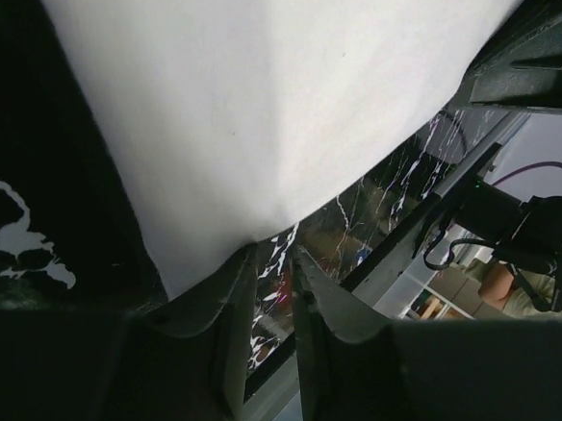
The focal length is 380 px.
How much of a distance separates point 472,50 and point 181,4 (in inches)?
6.87

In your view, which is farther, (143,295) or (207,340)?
(143,295)

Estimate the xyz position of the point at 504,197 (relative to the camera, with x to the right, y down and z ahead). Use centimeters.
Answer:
(26.6, -1.6, 44.7)

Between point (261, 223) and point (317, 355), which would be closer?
point (317, 355)

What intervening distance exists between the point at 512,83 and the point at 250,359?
21.9 cm

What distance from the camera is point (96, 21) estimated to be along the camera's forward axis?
2.50 inches

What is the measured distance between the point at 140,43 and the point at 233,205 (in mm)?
62

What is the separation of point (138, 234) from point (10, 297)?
32 mm

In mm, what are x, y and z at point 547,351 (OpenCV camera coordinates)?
(23, 12, 33)

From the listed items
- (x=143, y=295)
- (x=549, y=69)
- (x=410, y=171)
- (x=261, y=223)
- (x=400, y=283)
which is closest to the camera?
(x=143, y=295)

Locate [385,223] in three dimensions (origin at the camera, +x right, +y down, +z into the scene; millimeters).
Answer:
(83, 10, 300)

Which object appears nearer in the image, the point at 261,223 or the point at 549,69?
the point at 261,223

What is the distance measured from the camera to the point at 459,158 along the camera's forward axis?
38.3 cm

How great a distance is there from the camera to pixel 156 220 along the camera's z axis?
10.1cm

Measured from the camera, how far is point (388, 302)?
522 millimetres

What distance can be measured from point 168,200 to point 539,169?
784 millimetres

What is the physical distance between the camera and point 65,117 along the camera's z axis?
6.9 centimetres

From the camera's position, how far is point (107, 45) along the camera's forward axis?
0.221 feet

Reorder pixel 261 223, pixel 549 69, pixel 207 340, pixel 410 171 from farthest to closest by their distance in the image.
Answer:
pixel 410 171, pixel 549 69, pixel 261 223, pixel 207 340

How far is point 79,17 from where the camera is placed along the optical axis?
0.061 meters

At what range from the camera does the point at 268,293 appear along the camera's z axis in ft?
0.638

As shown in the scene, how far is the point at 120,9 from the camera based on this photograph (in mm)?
65

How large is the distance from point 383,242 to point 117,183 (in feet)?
1.033
